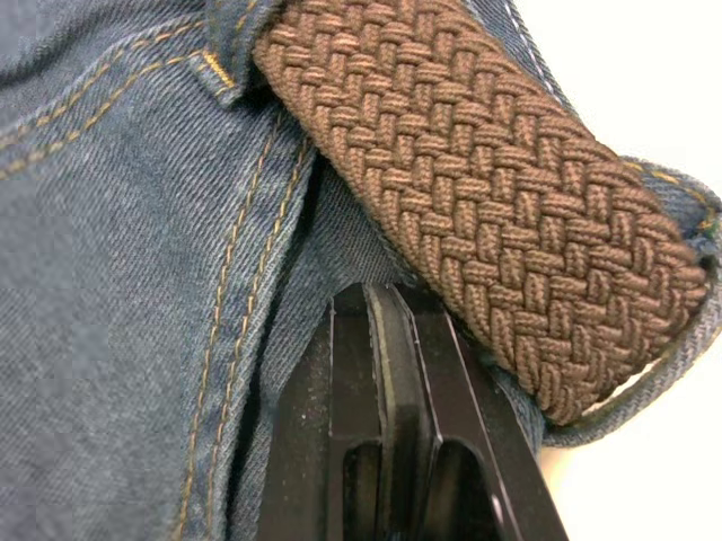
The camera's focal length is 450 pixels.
depth to the spot at pixel 700,184: 8.5 cm
depth of the spot at pixel 498,259: 7.0 cm
depth at the belt at 486,213: 7.0 cm
